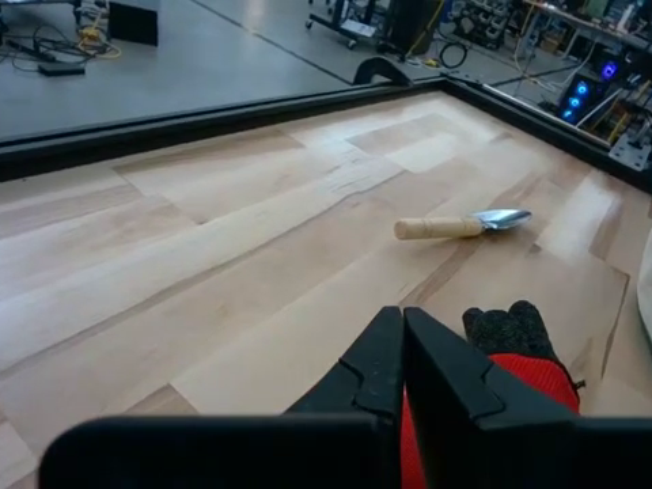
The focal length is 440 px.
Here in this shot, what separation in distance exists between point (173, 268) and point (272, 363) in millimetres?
87

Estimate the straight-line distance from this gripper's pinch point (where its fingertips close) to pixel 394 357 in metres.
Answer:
0.033

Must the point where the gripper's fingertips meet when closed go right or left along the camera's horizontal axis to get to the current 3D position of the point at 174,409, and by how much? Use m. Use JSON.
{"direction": "left", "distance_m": 0.087}

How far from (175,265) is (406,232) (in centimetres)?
16.4

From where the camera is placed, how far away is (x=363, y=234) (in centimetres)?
34.1

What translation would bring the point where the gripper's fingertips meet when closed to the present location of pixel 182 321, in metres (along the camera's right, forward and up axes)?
(-0.095, 0.132, -0.021)

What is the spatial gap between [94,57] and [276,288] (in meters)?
3.059

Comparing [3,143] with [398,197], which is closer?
[3,143]

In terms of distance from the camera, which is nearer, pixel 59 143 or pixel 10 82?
pixel 59 143

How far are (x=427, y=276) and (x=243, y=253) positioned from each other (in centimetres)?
13.1

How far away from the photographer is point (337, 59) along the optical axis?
405.1cm

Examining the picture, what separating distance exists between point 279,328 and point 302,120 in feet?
0.970

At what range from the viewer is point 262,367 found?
0.749ft

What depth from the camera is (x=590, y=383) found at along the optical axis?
0.268m

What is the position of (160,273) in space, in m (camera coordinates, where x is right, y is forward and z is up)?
(-0.095, 0.264, -0.017)

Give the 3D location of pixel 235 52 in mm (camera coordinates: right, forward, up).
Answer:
(-691, 3478, 1487)

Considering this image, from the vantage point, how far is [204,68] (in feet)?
10.065

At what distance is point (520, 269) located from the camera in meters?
0.354

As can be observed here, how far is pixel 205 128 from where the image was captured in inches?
15.64

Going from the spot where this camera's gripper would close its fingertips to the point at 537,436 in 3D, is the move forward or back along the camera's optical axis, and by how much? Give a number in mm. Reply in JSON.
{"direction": "back", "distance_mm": 68}

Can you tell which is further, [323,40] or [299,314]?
[323,40]

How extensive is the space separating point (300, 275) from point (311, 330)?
46mm

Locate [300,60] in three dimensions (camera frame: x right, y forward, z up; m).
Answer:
(-0.204, 3.731, 1.545)

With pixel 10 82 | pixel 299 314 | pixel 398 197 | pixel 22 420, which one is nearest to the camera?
pixel 22 420

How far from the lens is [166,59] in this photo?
3.021 metres

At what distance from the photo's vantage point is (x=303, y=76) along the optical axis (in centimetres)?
344.9

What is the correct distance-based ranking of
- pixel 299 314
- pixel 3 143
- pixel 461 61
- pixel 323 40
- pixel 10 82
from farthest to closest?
pixel 461 61, pixel 323 40, pixel 10 82, pixel 3 143, pixel 299 314
